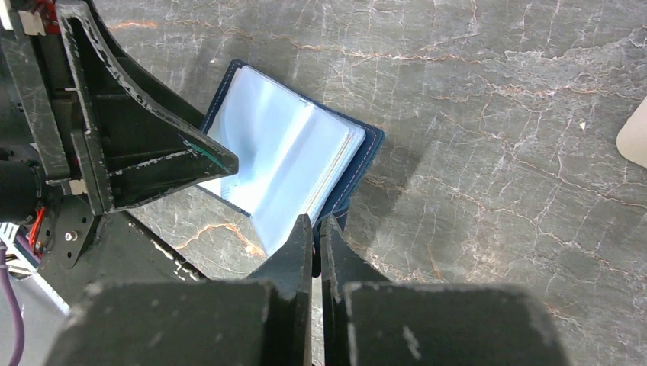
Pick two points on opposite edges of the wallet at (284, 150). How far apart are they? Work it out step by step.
Real size ~ 9.6 cm
Edge pixels: (250, 218), (310, 99)
Size in the image = sqrt((310 - 250)**2 + (218 - 99)**2) = 133 px
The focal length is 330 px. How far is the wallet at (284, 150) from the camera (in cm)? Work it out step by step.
Distance from the camera = focal length * real size / size in the image = 330 * 9.6 / 133 = 23.8 cm
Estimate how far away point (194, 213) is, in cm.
28.2
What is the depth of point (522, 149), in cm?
19.6
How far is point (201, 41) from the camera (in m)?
0.286
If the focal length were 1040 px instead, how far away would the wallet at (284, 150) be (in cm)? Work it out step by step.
Distance from the camera = focal length * real size / size in the image = 1040 * 9.6 / 133 = 75.1 cm
